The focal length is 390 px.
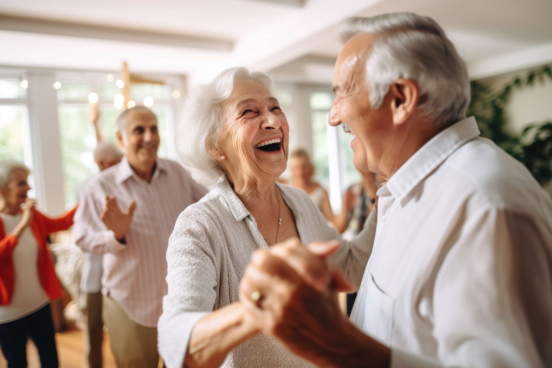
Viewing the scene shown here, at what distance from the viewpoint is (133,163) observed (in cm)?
257

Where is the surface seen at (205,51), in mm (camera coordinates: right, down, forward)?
(-1038, -1947, 5691)

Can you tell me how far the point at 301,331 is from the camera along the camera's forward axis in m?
0.61

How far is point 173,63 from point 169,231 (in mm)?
4761

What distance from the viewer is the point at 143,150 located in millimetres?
2539

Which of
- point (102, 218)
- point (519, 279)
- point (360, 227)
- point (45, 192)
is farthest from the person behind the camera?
point (45, 192)

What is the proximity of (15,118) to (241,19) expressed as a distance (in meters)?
3.92

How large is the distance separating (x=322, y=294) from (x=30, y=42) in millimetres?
5549

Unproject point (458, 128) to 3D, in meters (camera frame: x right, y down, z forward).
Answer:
(0.41, -0.13, 0.88)

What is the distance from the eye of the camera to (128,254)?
2.37 metres

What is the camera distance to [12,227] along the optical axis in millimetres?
2342

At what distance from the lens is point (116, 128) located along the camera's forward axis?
8.95 ft

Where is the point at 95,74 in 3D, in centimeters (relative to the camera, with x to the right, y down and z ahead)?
(-306, -185, 654)

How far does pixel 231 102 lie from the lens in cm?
138

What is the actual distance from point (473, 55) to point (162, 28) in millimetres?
5556

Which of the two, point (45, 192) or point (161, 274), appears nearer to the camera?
point (161, 274)

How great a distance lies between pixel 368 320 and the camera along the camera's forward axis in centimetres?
94

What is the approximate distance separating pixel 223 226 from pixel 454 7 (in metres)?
4.55

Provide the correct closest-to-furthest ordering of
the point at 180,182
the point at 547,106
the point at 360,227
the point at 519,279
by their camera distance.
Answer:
the point at 519,279, the point at 180,182, the point at 360,227, the point at 547,106

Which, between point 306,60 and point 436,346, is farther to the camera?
point 306,60

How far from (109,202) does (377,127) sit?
5.81 ft

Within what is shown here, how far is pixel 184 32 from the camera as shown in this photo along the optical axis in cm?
535

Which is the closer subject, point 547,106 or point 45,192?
point 45,192
